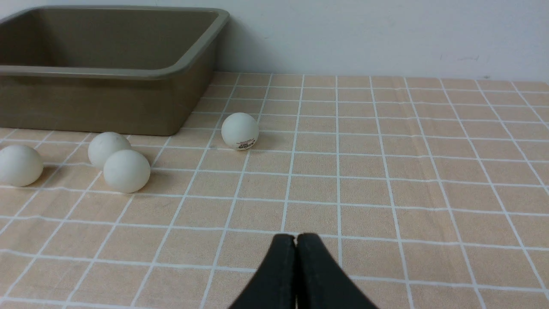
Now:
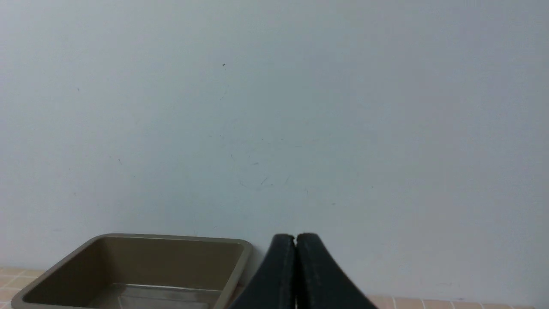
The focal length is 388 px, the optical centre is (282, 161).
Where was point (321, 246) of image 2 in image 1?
on the gripper
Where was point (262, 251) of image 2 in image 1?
[244, 24]
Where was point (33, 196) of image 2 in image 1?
out of view
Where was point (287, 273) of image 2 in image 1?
on the gripper
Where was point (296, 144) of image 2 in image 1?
out of view
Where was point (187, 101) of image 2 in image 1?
out of view
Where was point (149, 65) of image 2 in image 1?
out of view
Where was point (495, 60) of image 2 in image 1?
out of view
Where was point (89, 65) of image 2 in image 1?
out of view
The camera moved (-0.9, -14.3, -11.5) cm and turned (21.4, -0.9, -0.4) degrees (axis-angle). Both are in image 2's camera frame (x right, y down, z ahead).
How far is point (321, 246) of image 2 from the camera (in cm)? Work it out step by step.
In image 1: it moves with the camera, so can't triangulate
Depth ≈ 10.2 cm
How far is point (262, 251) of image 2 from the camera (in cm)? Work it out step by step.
In image 1: (244, 24)
Lens distortion: small
Without the rotation = (244, 24) rotated by (-21.4, 0.9, 0.4) degrees = (253, 174)
Disparity in y = 174 - 251 = -77 px
Pixels from centre = 174 - 161 = 13 px
Depth = (focal length * move down - pixels from centre * move ahead) / disparity = (388 * (-14.3) - 13 * (-11.5)) / (-77) = (-5548.4 - (-149.5)) / (-77) = -5398.9 / (-77) = 70.1 cm
